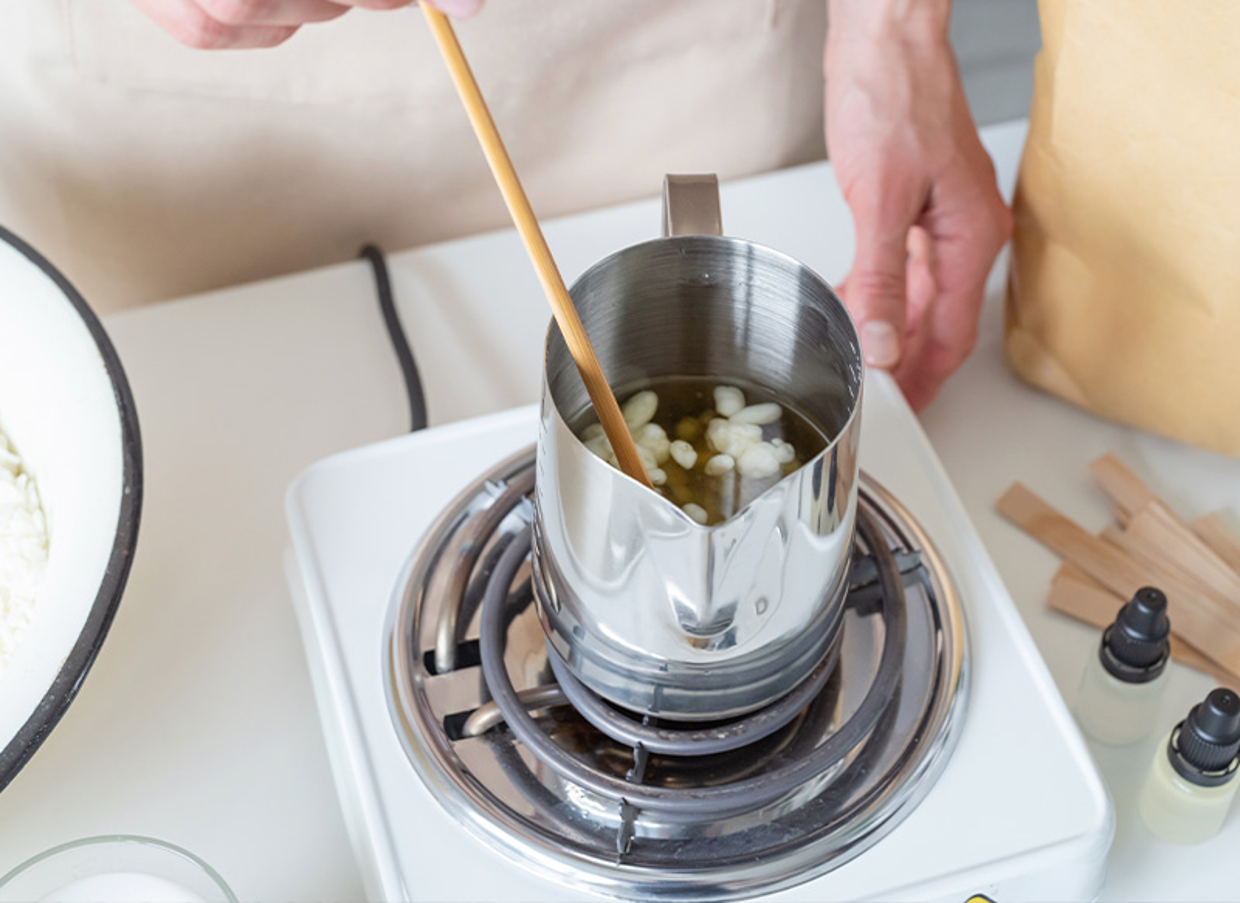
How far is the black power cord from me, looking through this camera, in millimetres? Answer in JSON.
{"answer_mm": 760}
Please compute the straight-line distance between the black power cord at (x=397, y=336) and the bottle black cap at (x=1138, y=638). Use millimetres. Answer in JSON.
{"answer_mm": 324}
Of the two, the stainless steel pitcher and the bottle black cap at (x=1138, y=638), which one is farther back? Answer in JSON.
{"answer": "bottle black cap"}
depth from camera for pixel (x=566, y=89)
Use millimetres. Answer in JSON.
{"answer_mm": 836}
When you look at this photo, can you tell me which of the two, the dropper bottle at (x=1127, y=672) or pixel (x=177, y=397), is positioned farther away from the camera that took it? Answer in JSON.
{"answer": "pixel (x=177, y=397)"}
